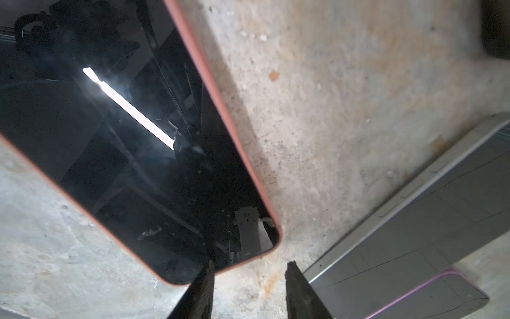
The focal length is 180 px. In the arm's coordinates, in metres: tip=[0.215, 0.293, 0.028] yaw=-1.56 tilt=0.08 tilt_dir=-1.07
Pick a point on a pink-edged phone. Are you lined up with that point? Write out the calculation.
Pink-edged phone: at (124, 137)
Where the gripper would land: (242, 261)
Offset right in the image ~ -0.045 m
Offset up in the image ~ 0.067 m
Image right, in the arm's axes = (cos(yaw), sin(yaw)) = (cos(-1.56), sin(-1.56)) = (0.011, -1.000)
Image up, in the arm's axes = (-sin(yaw), cos(yaw)) = (1.000, 0.011)
Move = offset right * image right + offset up * image up = -0.045 * (0.011, -1.000) + 0.067 * (1.000, 0.011) = (0.067, 0.046) m
Target = tip + move = (0.215, 0.293) + (0.067, 0.046) = (0.282, 0.339) m
Length of the move = sqrt(0.067**2 + 0.046**2) = 0.081 m
Lined up (within 0.02 m)? 0.081 >= 0.02, so no
